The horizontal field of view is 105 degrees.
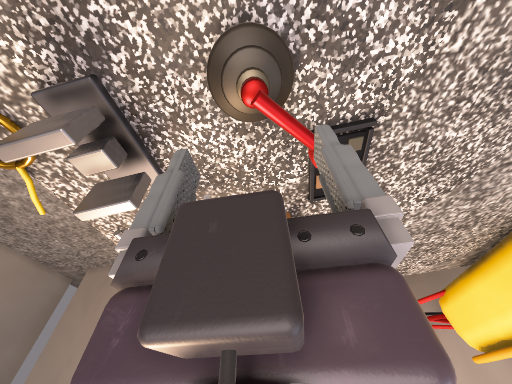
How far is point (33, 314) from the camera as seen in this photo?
5.585 feet

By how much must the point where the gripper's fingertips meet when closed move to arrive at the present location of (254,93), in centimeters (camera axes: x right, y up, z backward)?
(0.1, 6.3, -3.4)

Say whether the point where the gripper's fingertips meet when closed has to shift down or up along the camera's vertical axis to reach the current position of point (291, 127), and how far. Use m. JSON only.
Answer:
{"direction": "up", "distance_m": 0.036}

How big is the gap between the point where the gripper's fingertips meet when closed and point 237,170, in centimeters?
18.9

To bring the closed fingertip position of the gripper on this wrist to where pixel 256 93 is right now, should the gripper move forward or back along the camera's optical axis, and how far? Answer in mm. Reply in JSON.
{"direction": "forward", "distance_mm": 34}

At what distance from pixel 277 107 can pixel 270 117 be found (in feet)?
0.037

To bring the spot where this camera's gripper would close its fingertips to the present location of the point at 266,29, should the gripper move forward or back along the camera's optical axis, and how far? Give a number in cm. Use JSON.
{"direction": "forward", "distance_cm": 4.7}

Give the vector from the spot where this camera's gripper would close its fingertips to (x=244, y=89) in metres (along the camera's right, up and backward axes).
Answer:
(-0.008, 0.067, -0.033)

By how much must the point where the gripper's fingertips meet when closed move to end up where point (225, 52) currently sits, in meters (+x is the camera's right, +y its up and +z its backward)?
(-0.029, 0.115, -0.052)

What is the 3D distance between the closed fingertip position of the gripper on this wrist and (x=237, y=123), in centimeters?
14.9

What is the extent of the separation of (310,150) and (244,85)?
10.1cm

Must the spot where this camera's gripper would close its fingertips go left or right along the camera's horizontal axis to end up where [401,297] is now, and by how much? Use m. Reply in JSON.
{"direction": "right", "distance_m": 0.040}

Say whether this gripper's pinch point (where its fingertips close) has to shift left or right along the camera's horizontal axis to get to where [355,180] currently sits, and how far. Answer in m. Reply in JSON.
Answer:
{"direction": "right", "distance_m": 0.051}

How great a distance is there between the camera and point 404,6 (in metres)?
0.214

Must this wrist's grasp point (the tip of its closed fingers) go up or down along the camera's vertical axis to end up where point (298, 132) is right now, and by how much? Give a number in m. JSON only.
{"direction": "up", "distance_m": 0.032}

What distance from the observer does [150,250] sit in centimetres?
7.6

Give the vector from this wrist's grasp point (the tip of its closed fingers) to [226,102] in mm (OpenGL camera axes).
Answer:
(-33, 78, -84)

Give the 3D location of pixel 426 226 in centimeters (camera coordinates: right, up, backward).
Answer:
(43.9, -8.9, -51.0)

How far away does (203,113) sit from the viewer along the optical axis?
0.272 metres
